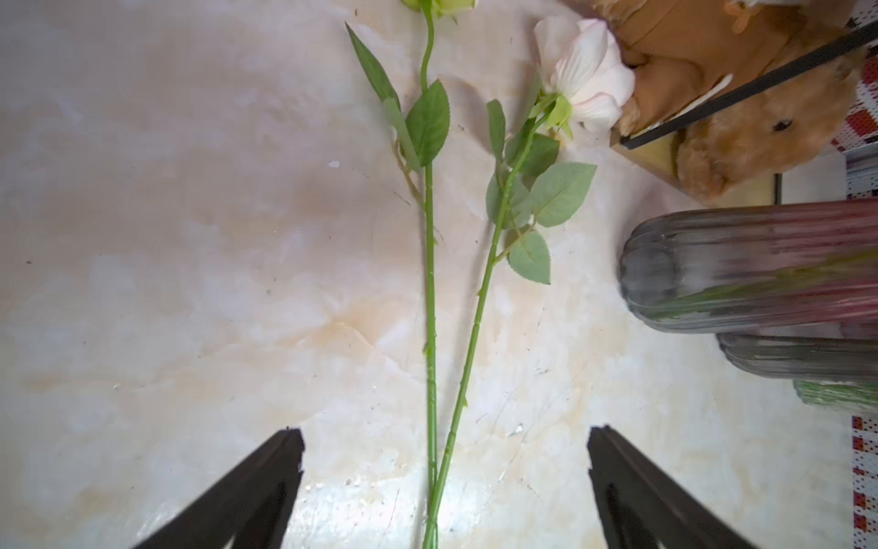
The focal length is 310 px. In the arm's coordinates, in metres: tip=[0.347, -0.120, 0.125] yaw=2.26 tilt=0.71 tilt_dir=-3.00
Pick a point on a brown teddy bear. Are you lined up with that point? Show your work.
Brown teddy bear: pixel (693, 44)
Spot straight below the gripper: (372, 377)
Gap right in the picture ~ 0.230 m
Gap up in the picture ~ 0.234 m
Picture right, in the arm's axes = (cos(yaw), sin(yaw)) = (cos(2.26), sin(2.26)) = (-0.636, 0.772)
Picture up, in the arm's axes = (-sin(yaw), cos(yaw)) = (-0.772, -0.636)
Move = gap right * picture right + gap up * picture up = 0.230 * (-0.636, 0.772) + 0.234 * (-0.772, -0.636) = (-0.327, 0.029) m
Goal = tip + move = (0.347, -0.120) + (-0.327, 0.029) = (0.020, -0.091) m
Distance to move = sqrt((-0.327)**2 + 0.029**2) = 0.328 m
Lined up (within 0.02 m)? 0.328 >= 0.02, so no
